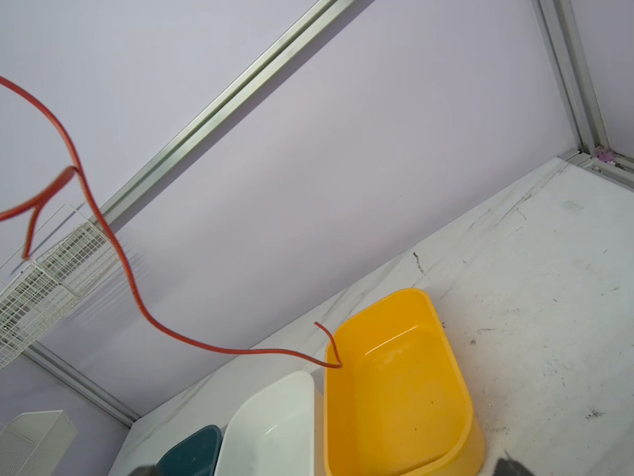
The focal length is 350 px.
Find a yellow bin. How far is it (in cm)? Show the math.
Position in the image: (403, 430)
Edge pixels: (325, 429), (462, 376)
Apparent size = √((462 − 325)² + (429 − 376)²) = 147 px
True size ≈ 17.0 cm
Distance from the camera = focal length × true size / apparent size = 350 × 17.0 / 147 = 40.5 cm
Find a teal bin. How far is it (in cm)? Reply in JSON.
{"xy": [185, 466], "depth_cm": 58.4}
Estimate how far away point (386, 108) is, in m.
0.581
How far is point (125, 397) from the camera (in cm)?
93.4
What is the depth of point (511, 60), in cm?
54.9
